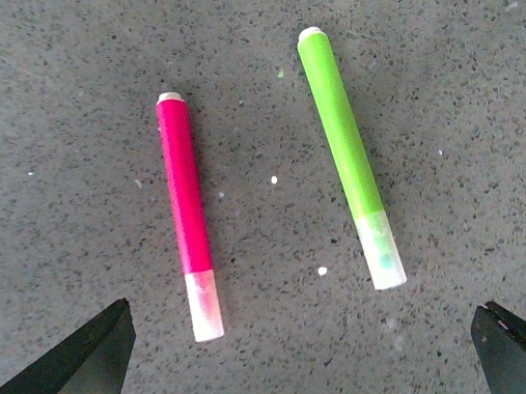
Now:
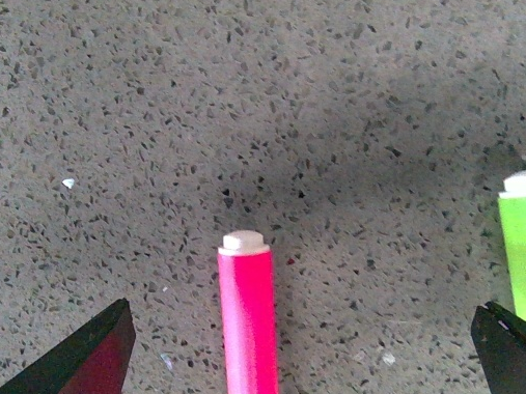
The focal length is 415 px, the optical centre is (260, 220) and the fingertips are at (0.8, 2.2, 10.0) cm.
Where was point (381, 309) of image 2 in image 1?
[250, 127]
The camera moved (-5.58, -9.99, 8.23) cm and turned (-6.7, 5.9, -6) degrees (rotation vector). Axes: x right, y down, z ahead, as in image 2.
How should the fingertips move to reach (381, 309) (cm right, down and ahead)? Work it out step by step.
In image 1: (250, 127)
Lens distortion: small
Corrected for the turn = (250, 127) rotated by (6.7, -5.9, 6) degrees = (219, 71)
Shift in y = 71 - 309 = -238 px
Pixels from centre = 71 - 220 = -149 px
Depth = (focal length * move down - pixels from centre * move ahead) / shift = (415 * (-9.99) - (-149) * 8.23) / (-238) = (-4145.85 - (-1226.27)) / (-238) = -2919.58 / (-238) = 12.3 cm
Right of the camera = (x - centre x) * depth / focal length = (381 - 260) * 12.3 / 415 = 3.6 cm
Down from the camera = (y - centre y) * depth / focal length = (309 - 220) * 12.3 / 415 = 2.6 cm
From the fingertips = (right, down, depth) - fingertips = (3.6, 2.6, 12.3) - (0.8, 2.2, 10.0) = (2.8, 0.4, 2.3) cm
Between the fingers? no
